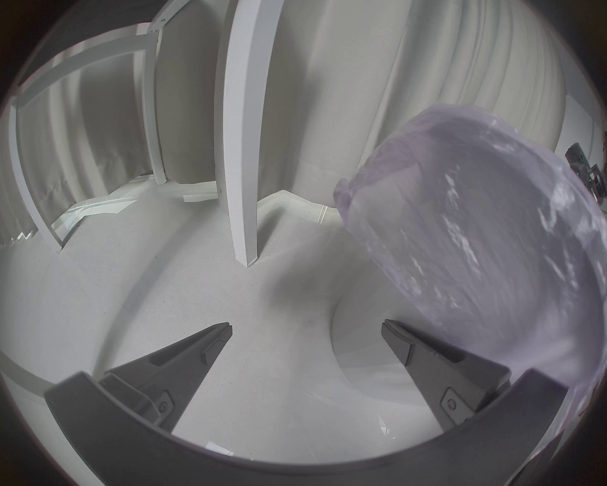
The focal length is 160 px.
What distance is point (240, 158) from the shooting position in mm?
129

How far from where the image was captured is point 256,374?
153 millimetres

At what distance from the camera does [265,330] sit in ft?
0.630

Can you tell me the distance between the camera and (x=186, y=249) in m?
0.243

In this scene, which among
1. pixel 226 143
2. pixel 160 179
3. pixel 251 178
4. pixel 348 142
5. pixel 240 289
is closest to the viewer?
pixel 226 143

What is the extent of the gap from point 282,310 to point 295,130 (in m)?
0.320

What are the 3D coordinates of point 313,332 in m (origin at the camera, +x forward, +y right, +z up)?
(0.203, 0.014, -0.120)

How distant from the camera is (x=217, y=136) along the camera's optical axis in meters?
0.212

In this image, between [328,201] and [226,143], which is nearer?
[226,143]

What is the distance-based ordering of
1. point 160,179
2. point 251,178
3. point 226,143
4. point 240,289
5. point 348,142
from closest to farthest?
point 226,143
point 251,178
point 240,289
point 348,142
point 160,179

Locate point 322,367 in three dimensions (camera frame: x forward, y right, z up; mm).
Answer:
(173, 25, -154)

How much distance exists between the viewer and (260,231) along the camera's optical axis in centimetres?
30.9

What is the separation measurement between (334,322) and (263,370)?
4.36 inches

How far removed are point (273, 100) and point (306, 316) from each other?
331mm

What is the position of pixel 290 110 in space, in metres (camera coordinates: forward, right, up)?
(0.246, -0.022, 0.240)

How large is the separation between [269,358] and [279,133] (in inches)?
13.82

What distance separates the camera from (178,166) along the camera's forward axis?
292mm

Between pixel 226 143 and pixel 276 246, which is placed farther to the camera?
pixel 276 246

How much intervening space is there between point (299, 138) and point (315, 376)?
1.283 feet

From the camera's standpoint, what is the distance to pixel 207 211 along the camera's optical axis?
1.041ft

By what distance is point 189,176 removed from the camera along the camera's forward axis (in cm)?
31.5

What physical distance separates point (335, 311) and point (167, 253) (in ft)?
0.954
